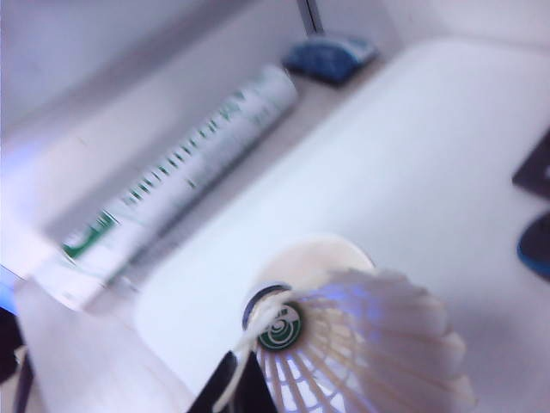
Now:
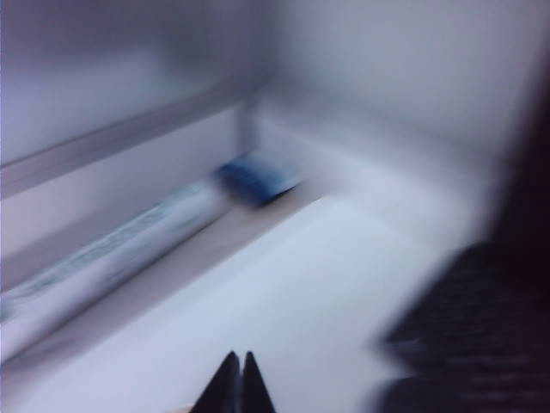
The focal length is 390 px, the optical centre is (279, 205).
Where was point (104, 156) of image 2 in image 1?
[168, 58]
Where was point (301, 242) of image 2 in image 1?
[395, 97]
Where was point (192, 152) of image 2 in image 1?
[257, 39]
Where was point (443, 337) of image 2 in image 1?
out of view
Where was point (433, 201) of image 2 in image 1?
out of view
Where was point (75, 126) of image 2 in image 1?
[132, 31]
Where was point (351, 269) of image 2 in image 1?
[464, 112]
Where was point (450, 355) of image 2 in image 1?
out of view
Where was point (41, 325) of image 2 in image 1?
[150, 230]
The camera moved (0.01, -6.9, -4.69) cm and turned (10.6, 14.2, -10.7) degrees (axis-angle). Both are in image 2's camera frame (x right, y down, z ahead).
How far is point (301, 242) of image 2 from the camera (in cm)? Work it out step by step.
In image 1: (395, 97)
Lens distortion: small
Without the rotation = (395, 97) rotated by (-10.6, -14.2, 10.7) degrees = (304, 188)
Shift in y = 188 − 242 = -54 px
Pixels from centre = 188 − 205 = -17 px
Depth = (focal length × move down − pixels from centre × move ahead) / shift = (390 × (-6.9) − (-17) × (-4.69)) / (-54) = (-2691 − 79.73) / (-54) = -2770.73 / (-54) = 51.3 cm
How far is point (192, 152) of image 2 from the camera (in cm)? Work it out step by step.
In image 1: (257, 39)
Lens distortion: small
Without the rotation = (257, 39) rotated by (-10.6, -14.2, 10.7) degrees = (186, 105)
Shift in y = 105 − 152 = -47 px
Pixels from centre = 105 − 205 = -100 px
Depth = (focal length × move down − pixels from centre × move ahead) / shift = (390 × (-6.9) − (-100) × (-4.69)) / (-47) = (-2691 − 469) / (-47) = -3160 / (-47) = 67.2 cm
